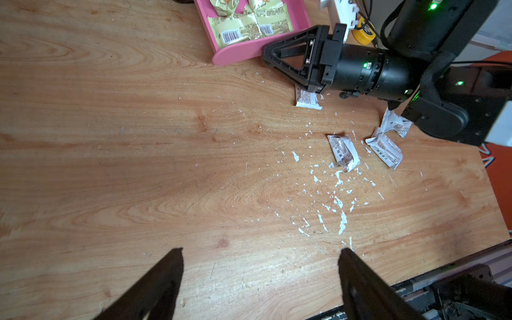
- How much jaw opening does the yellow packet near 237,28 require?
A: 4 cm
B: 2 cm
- A: 4 cm
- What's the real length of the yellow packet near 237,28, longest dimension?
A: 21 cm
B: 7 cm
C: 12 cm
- B: 7 cm
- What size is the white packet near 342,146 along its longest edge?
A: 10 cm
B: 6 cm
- B: 6 cm
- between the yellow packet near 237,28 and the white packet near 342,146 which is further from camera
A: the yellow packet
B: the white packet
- B: the white packet
